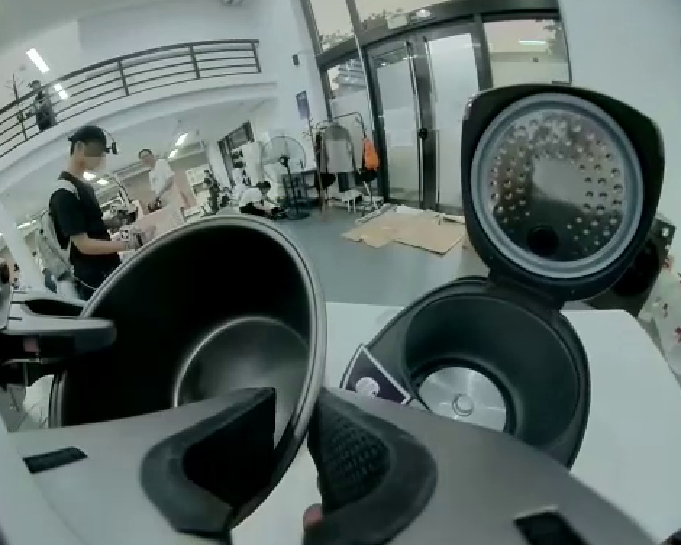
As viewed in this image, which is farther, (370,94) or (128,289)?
(370,94)

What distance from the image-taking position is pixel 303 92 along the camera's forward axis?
10.212 feet

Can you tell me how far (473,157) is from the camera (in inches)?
10.81

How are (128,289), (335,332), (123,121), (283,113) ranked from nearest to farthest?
(128,289) < (335,332) < (123,121) < (283,113)

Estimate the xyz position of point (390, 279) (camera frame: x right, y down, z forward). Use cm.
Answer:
(45.6, 5.8, 201.5)

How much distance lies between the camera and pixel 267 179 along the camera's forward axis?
14.172ft

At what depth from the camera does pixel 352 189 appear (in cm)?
391.8

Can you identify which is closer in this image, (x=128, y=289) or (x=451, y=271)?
(x=128, y=289)

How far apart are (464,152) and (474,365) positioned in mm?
334

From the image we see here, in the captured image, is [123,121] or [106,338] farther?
[123,121]

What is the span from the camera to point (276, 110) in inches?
145.37

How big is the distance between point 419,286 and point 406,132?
227.9 cm

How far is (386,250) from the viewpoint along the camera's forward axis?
2.425 metres

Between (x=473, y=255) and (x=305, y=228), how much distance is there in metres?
2.233

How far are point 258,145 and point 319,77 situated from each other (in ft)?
6.118

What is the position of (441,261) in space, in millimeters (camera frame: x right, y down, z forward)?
(997, -108, 2142)

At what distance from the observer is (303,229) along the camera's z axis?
3.217m

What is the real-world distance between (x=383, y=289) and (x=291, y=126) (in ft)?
11.900

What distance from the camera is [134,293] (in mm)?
160

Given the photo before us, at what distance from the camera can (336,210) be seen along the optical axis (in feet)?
12.138

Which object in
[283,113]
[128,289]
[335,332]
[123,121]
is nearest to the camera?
[128,289]

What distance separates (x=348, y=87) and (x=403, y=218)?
2.275 metres

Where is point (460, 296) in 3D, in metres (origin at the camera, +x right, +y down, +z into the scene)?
(0.183, 0.035, 0.324)
